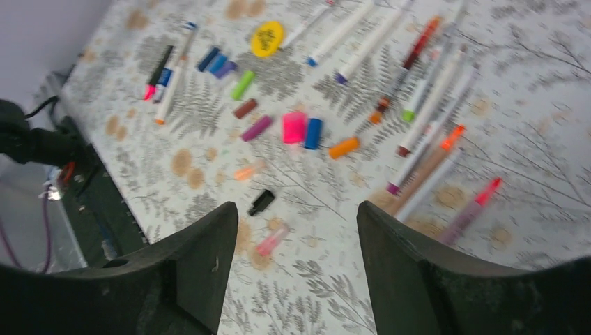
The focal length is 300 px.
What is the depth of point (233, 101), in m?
0.399
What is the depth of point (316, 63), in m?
0.341
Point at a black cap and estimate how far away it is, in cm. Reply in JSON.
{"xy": [261, 202], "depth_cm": 32.7}
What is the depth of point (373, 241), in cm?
11.6
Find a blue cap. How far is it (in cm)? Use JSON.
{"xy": [313, 132], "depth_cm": 31.4}
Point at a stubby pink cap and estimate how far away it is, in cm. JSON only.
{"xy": [293, 128], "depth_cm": 32.7}
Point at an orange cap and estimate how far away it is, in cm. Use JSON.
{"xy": [343, 147], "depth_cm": 29.7}
